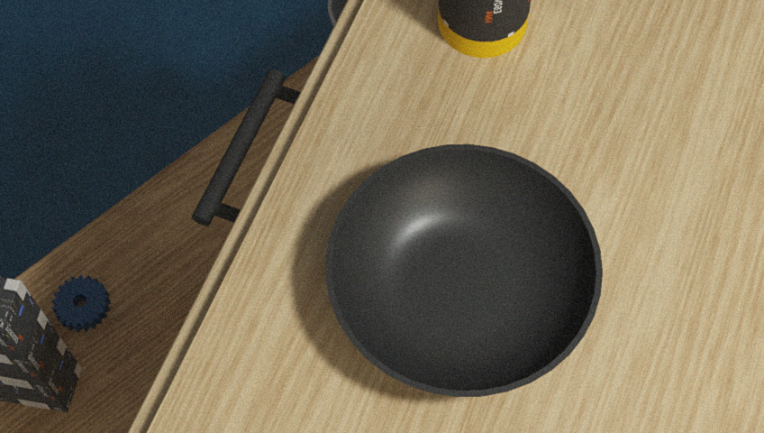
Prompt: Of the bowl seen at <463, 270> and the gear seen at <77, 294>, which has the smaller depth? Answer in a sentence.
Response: The bowl is nearer.

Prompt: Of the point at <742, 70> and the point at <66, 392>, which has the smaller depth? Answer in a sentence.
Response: The point at <742, 70> is nearer.

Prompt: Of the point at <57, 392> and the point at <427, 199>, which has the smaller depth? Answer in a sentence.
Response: The point at <427, 199> is nearer.

